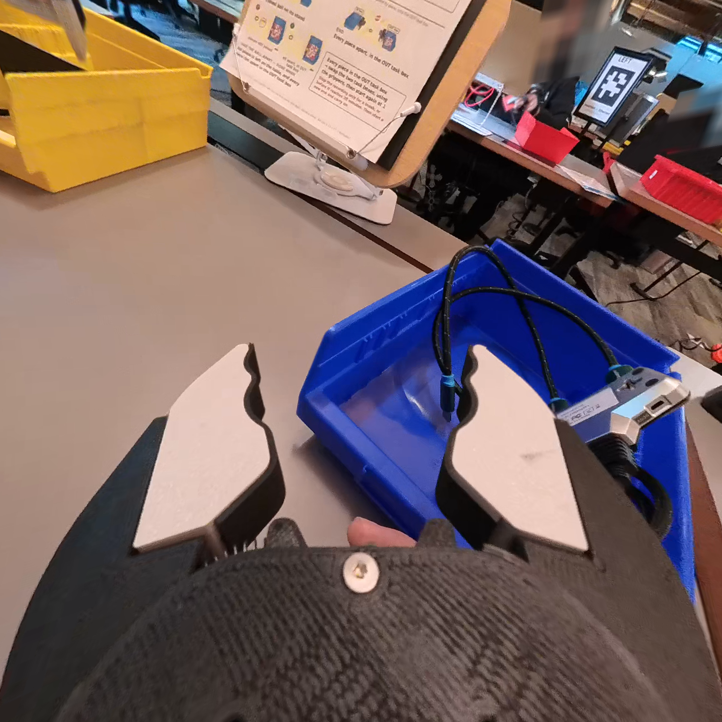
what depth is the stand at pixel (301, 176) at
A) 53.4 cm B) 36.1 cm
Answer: A)
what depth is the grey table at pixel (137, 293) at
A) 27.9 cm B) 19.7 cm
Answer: A)
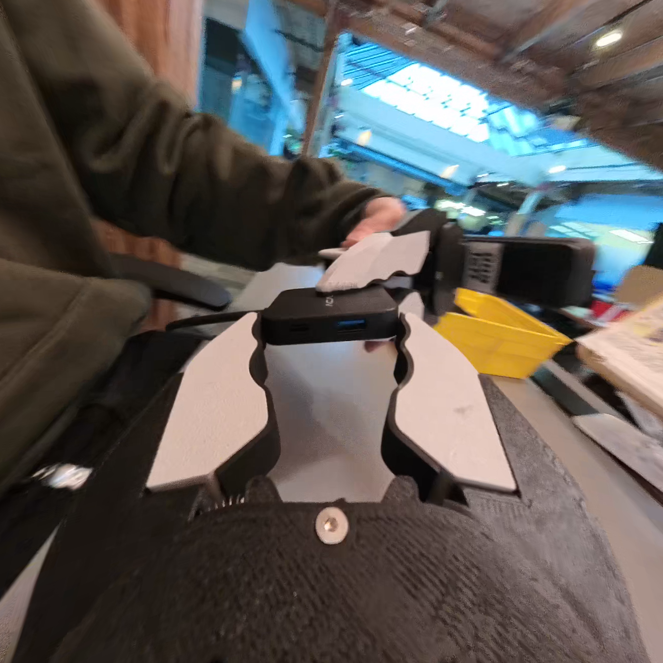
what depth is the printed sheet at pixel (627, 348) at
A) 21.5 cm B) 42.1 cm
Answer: B)
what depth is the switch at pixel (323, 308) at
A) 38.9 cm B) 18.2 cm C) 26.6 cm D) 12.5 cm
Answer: D)
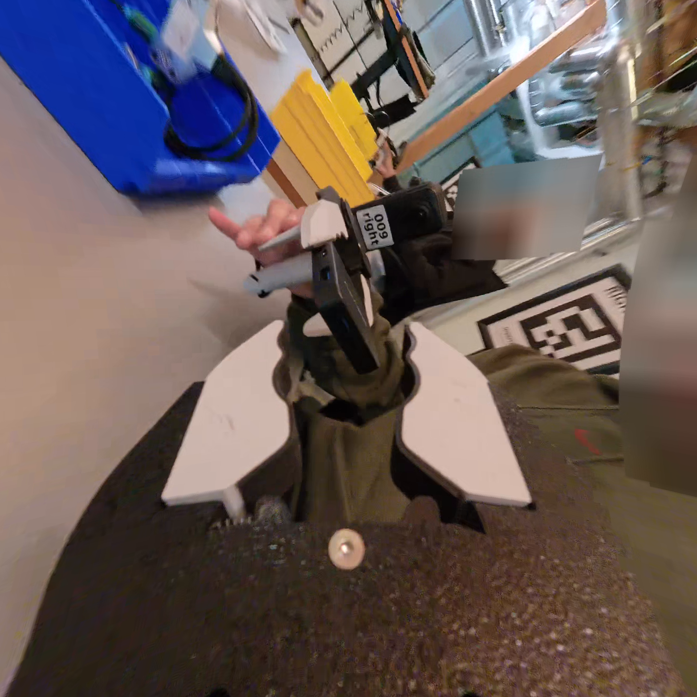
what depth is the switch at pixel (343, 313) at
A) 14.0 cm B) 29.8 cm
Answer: A)
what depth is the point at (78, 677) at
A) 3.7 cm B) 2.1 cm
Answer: A)
